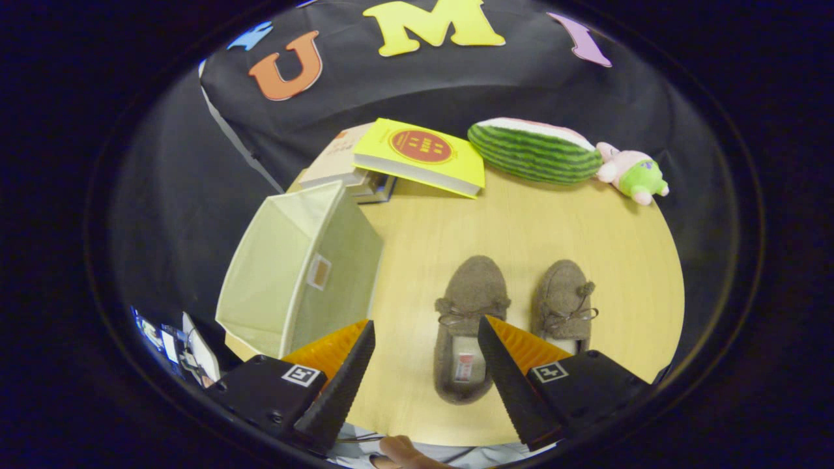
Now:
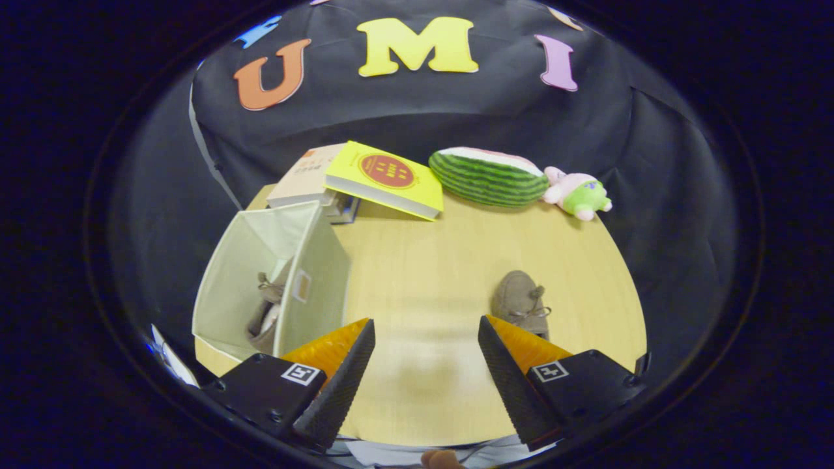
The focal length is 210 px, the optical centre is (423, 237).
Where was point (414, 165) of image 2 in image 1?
[451, 139]
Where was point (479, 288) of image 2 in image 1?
[521, 276]
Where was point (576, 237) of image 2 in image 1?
[632, 223]
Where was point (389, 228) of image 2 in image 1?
[427, 207]
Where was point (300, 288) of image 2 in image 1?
[316, 274]
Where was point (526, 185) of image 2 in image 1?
[577, 160]
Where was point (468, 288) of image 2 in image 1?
[509, 276]
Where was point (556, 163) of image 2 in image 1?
[606, 139]
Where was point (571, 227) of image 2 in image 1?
[627, 211]
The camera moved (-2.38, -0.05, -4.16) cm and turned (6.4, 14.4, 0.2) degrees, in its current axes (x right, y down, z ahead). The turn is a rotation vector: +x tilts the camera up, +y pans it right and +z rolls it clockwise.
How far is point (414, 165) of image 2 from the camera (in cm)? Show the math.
In image 1: (451, 139)
Lens distortion: too large to triangulate
Estimated depth ≈ 51.2 cm
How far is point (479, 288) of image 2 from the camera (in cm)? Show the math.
In image 1: (521, 276)
Lens distortion: too large to triangulate
Estimated depth ≈ 34.9 cm
